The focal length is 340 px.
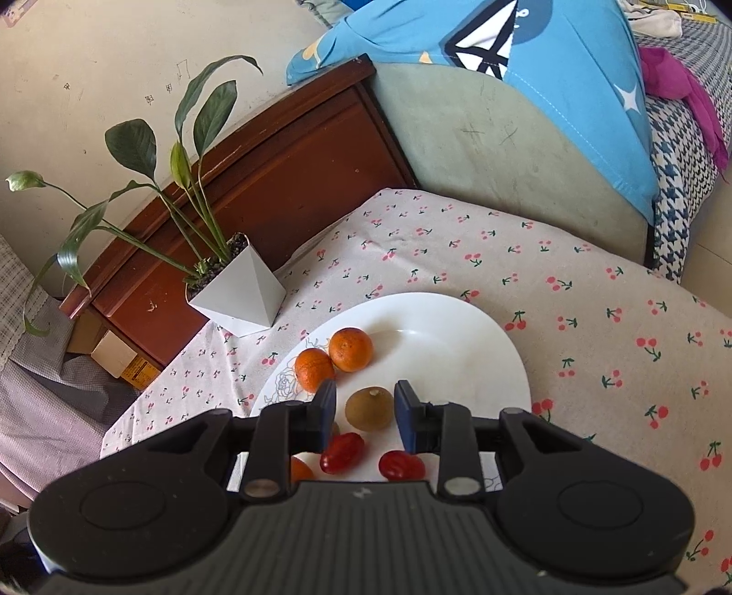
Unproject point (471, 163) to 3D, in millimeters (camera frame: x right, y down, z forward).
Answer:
(121, -158, 338)

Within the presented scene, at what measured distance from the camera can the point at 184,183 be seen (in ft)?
0.897

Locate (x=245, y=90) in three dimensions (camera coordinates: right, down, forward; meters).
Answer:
(-0.258, -0.484, 0.618)

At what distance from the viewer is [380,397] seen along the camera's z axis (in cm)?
20.2

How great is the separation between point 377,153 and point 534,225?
0.814ft

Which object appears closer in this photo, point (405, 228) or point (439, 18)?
point (439, 18)

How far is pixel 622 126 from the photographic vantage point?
157 millimetres

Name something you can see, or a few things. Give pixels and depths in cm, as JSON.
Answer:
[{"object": "brown kiwi-like fruit", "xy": [370, 407], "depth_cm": 19.9}]

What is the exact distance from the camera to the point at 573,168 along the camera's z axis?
217 mm

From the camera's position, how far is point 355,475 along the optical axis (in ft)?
0.625

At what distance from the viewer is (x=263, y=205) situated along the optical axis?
38.9 centimetres

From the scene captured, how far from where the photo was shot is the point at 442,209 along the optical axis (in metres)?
0.337

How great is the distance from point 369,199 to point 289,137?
0.134 m

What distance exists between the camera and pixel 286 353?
0.313m

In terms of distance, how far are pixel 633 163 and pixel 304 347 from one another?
0.304 metres

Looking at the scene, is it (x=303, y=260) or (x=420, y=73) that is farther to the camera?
(x=303, y=260)

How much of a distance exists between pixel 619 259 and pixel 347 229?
305 millimetres

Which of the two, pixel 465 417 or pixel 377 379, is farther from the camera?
pixel 377 379
